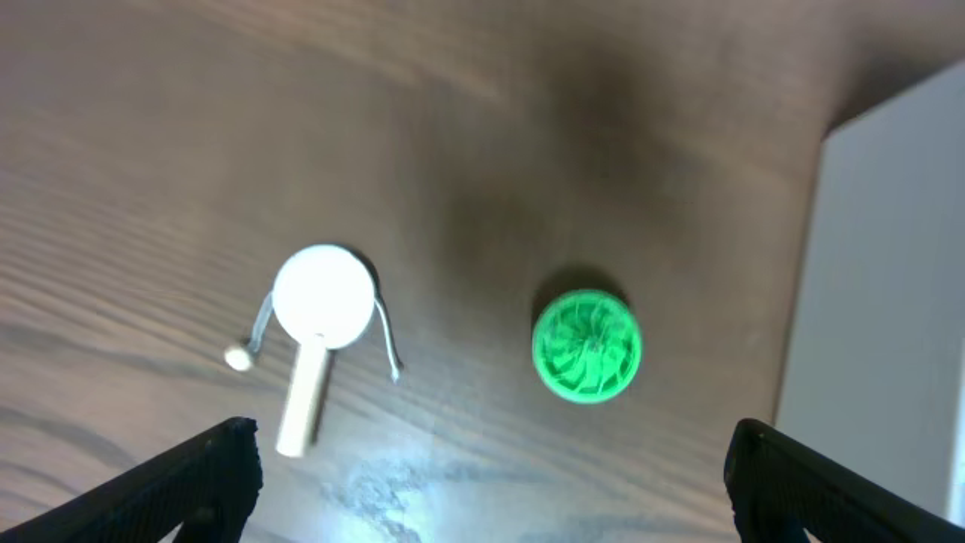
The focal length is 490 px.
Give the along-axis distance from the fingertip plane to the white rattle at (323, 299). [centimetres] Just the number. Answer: 14.5
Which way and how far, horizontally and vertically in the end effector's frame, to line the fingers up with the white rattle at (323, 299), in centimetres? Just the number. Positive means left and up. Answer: [8.2, -4.9]
